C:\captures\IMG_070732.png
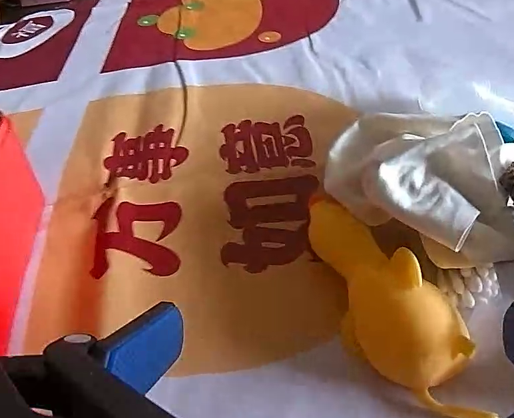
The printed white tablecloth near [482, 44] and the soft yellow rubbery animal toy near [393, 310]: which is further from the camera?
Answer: printed white tablecloth
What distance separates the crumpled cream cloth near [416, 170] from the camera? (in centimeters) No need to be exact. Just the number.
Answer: 21
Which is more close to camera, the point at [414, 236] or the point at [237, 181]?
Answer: point at [414, 236]
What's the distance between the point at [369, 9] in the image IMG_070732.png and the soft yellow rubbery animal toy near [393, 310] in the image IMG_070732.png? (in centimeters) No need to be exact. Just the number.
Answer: 34
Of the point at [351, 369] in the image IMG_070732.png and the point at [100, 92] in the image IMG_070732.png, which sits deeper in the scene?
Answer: point at [100, 92] in the image IMG_070732.png
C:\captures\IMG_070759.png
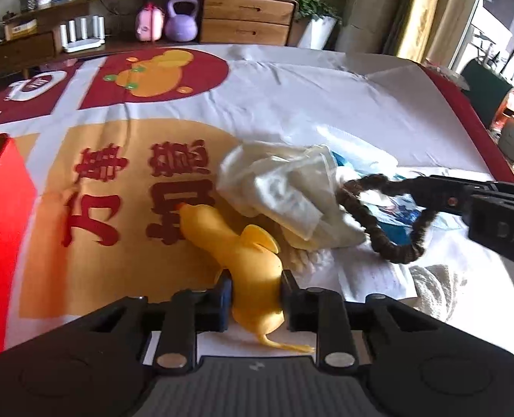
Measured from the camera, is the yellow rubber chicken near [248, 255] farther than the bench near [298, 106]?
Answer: No.
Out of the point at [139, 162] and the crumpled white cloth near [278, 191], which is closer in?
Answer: crumpled white cloth near [278, 191]
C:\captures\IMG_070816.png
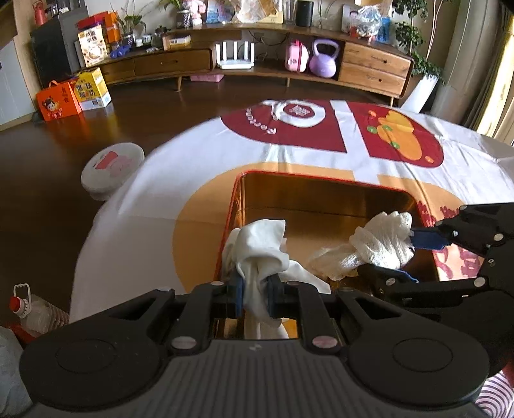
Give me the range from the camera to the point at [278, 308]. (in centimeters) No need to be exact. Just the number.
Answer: 10
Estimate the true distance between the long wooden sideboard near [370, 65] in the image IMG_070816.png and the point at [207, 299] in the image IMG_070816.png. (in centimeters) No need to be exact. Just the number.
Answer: 169
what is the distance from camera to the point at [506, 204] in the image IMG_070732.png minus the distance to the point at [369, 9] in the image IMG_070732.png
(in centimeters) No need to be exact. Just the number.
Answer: -24
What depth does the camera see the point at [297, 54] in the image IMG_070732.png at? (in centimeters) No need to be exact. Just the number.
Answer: 38
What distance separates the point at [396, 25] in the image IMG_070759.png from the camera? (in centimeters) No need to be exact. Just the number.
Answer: 131
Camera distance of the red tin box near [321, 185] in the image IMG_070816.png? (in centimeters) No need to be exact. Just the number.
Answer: 22
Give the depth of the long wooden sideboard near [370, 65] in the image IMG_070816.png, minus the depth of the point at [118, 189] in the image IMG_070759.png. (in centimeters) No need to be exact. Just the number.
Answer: 99
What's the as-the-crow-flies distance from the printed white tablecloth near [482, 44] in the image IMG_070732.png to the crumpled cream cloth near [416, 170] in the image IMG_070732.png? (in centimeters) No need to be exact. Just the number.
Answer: 25
